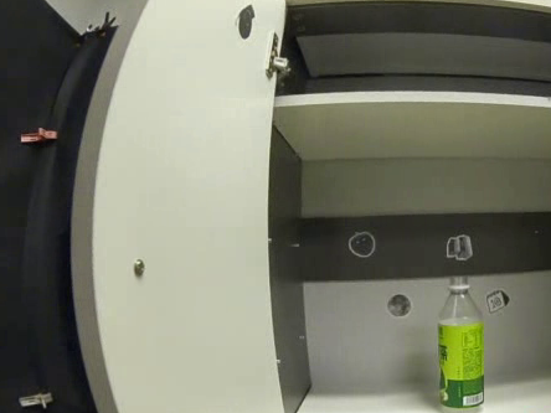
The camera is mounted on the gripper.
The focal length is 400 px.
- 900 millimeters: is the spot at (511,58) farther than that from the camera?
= No
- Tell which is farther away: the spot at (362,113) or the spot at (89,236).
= spot at (362,113)
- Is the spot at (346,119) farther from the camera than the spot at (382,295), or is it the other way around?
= spot at (382,295)
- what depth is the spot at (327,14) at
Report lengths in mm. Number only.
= 491
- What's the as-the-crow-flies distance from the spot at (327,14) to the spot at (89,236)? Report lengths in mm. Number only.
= 469
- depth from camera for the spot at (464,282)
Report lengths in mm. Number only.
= 464
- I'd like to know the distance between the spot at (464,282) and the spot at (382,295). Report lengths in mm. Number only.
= 189
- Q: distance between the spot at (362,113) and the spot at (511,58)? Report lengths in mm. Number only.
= 318
